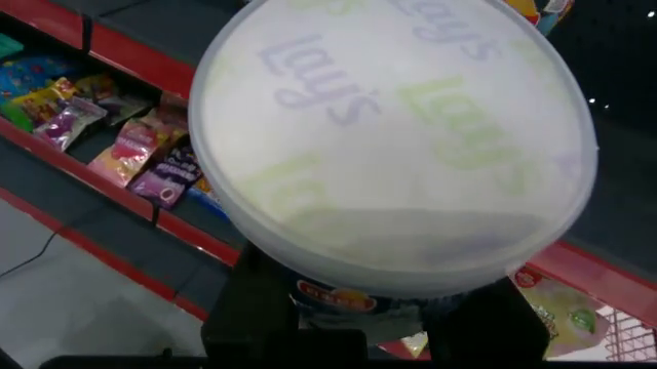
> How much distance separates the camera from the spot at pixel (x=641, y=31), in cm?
45.5 cm
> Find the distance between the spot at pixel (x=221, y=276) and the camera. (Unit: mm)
1069 mm
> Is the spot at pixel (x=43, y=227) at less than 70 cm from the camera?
no
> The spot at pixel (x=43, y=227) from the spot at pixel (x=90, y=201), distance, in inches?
8.0 in
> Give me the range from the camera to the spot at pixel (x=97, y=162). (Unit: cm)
80.0 cm
